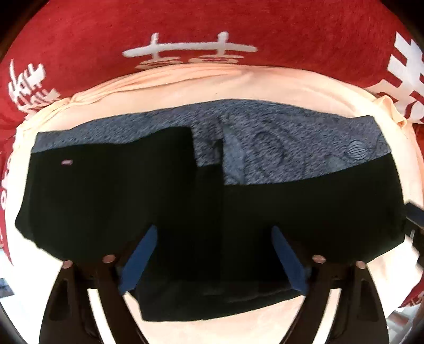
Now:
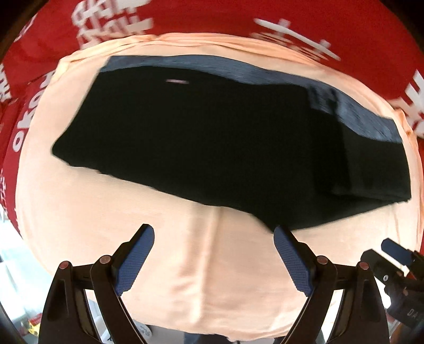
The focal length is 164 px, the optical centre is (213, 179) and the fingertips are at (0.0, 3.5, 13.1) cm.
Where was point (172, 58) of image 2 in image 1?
[70, 132]
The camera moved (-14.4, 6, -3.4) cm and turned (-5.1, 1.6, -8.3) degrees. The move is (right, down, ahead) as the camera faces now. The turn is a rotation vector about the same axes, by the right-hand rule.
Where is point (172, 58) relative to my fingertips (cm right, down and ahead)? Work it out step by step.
Match in image 1: (70, 132)
Lens distortion: too large to triangulate
Estimated depth ≈ 16.7 cm
Right of the camera ≈ -5.4 cm
Down from the camera ≈ -15.9 cm
From the fingertips = (right, down, depth) - fingertips = (-5.4, -15.9, 16.7) - (0.0, 3.5, 13.1) = (-5.4, -19.4, 3.6) cm
Is that point where the fingertips would close? no
